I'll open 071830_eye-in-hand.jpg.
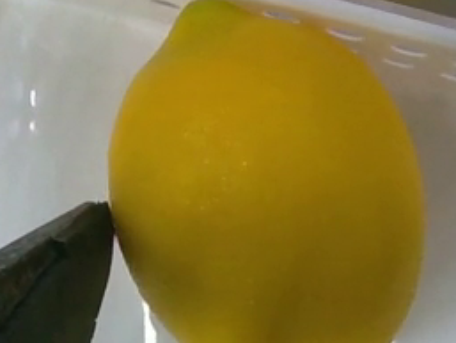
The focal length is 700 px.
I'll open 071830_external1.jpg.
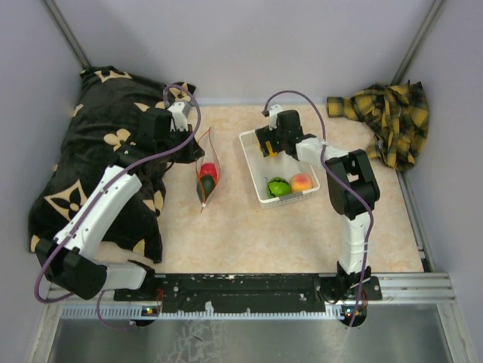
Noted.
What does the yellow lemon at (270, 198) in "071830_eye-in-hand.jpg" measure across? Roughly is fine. about 7 centimeters
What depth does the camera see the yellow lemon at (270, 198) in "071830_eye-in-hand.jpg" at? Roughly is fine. about 12 centimeters
